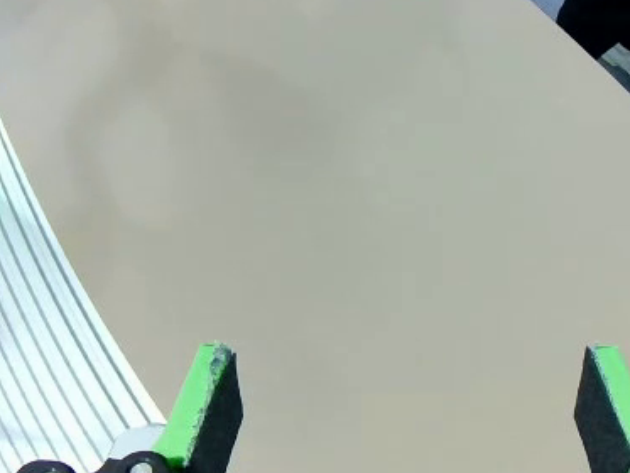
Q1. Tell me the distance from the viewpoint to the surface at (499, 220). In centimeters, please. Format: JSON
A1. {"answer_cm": 58.5}

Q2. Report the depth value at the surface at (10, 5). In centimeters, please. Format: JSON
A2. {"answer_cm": 77.5}

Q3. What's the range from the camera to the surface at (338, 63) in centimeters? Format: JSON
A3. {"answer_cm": 65.9}

